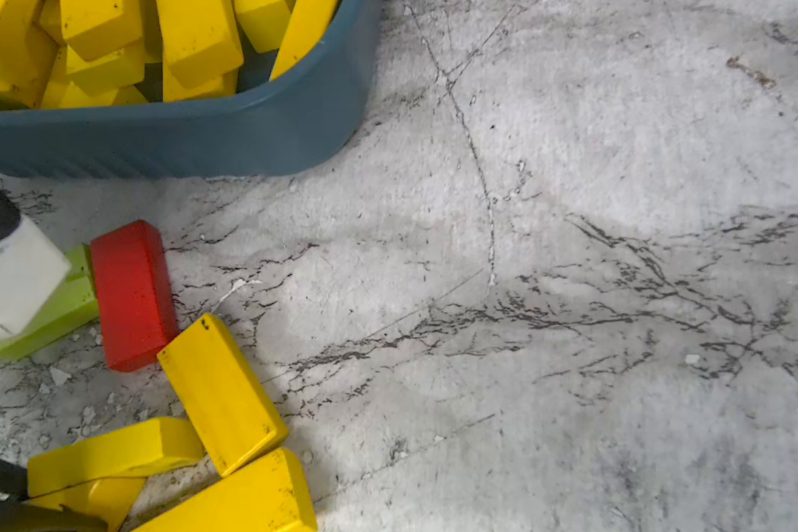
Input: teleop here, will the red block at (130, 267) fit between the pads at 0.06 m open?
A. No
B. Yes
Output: B
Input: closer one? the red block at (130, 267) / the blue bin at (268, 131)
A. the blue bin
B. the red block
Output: A
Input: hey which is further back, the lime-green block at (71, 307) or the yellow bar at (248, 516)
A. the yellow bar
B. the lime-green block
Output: B
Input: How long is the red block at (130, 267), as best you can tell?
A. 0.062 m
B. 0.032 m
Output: A
